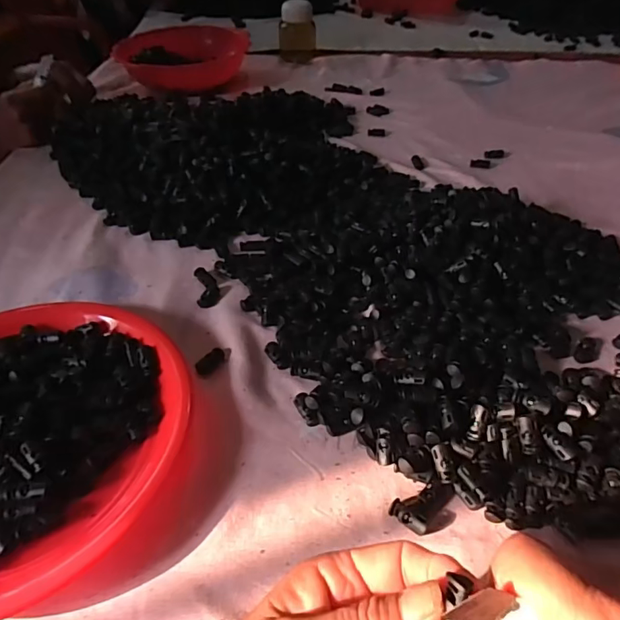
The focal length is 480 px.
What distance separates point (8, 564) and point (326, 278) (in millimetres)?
337

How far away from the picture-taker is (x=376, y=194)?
597 mm

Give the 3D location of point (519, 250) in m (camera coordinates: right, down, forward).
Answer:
(0.212, -0.060, 0.487)

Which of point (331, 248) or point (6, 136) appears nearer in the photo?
point (331, 248)

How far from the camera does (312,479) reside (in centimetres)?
35.2

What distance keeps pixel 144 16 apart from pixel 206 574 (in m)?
1.304

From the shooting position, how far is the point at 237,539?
0.321m

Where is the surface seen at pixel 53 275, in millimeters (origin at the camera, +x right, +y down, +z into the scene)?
(-268, -36, 501)

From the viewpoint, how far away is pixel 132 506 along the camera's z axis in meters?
0.331

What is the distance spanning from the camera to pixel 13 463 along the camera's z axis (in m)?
0.330

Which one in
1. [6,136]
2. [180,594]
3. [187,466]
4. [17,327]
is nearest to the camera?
[180,594]

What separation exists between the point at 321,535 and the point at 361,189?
420mm

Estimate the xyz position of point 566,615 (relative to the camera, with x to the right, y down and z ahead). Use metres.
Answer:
(0.087, 0.104, 0.163)

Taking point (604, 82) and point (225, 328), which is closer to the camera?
point (225, 328)

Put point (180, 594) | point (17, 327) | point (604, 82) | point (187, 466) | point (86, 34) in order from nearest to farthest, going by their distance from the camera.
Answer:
point (180, 594) → point (187, 466) → point (17, 327) → point (604, 82) → point (86, 34)

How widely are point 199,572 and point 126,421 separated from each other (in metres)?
0.122

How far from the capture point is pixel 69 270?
0.508 m

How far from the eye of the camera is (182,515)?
1.083 feet

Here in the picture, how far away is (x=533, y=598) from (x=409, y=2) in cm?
137.3

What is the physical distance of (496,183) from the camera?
0.652m

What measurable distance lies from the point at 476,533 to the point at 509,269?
0.838 ft

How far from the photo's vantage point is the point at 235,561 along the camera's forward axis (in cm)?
31.1

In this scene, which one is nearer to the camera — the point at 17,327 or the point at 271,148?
the point at 17,327
